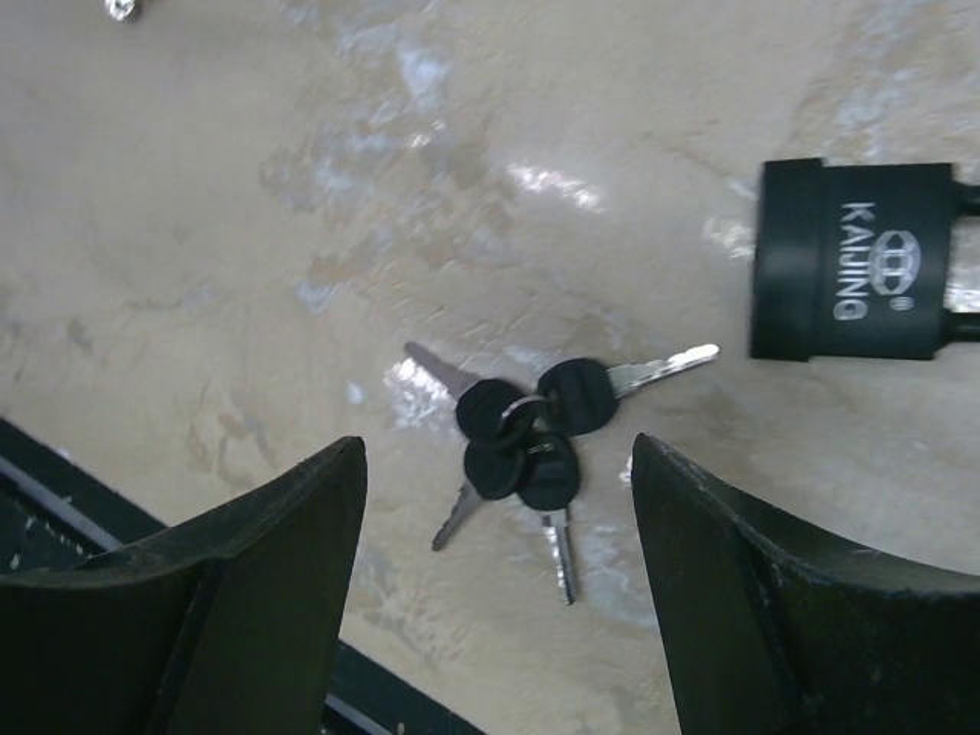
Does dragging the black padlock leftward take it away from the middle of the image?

no

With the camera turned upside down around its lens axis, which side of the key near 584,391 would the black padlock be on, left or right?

left

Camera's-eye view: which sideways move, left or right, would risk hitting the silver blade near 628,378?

right

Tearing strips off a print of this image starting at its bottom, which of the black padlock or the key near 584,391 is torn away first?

the key

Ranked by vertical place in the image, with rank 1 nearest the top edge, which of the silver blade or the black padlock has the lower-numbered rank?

the black padlock

